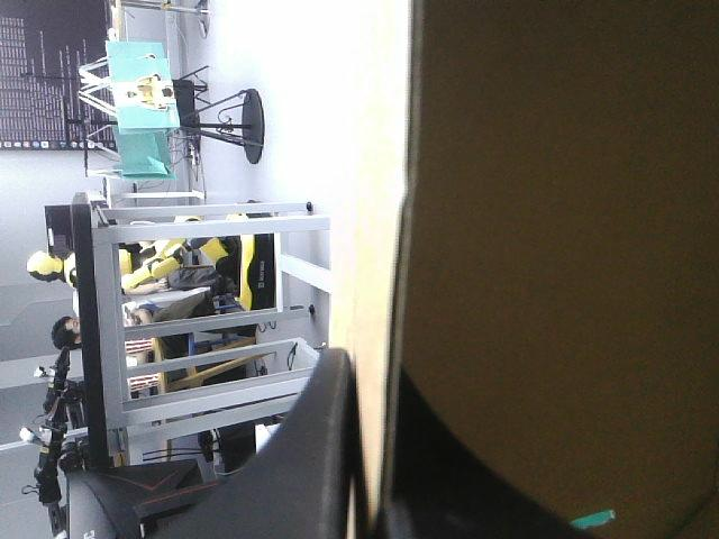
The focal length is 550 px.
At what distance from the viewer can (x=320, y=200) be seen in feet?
8.275

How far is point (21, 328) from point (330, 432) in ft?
16.050

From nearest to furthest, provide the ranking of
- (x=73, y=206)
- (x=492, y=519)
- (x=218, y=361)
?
(x=492, y=519) → (x=73, y=206) → (x=218, y=361)

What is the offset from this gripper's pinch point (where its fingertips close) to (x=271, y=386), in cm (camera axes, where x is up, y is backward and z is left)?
(-50.9, -195.1, 31.3)

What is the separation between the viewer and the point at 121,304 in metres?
1.693

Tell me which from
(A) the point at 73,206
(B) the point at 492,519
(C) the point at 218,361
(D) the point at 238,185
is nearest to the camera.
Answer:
(B) the point at 492,519

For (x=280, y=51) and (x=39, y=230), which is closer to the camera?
(x=280, y=51)

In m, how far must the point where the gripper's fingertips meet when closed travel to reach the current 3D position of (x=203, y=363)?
2.530

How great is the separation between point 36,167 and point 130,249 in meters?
1.767

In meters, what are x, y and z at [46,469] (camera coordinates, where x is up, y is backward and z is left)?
(-0.733, -1.802, 0.989)

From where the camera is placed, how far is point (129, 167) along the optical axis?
320.2cm

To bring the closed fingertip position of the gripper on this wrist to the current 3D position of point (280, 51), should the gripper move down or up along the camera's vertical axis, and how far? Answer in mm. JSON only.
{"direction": "up", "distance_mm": 991}

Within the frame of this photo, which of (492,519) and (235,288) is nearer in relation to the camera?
(492,519)

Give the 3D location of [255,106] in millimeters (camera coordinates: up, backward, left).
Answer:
(780, -3189, 569)

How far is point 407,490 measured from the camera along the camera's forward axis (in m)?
0.068

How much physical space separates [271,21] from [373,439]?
3059 millimetres

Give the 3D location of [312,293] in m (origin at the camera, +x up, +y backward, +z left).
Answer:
(-0.256, -2.741, 0.208)

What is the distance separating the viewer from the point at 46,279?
3.242 metres

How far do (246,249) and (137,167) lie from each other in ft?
2.665

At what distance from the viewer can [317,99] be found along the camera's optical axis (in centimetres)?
247.4

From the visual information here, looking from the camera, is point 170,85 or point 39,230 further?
point 39,230

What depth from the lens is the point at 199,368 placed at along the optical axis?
2584mm

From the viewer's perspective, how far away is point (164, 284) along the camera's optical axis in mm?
3165

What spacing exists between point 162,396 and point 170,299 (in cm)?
121.5

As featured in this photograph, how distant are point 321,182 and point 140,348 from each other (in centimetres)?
115.8

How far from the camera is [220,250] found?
3.393 metres

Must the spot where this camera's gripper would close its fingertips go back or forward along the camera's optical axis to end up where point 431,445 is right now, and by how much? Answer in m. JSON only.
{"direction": "back", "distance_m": 0.041}
